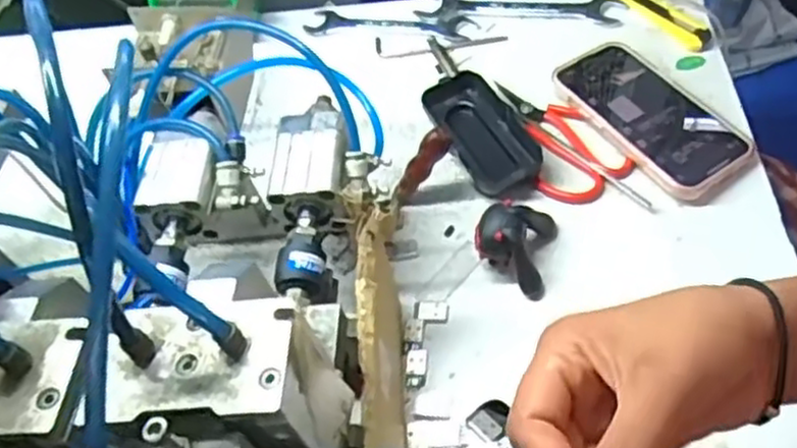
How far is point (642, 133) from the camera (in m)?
0.539
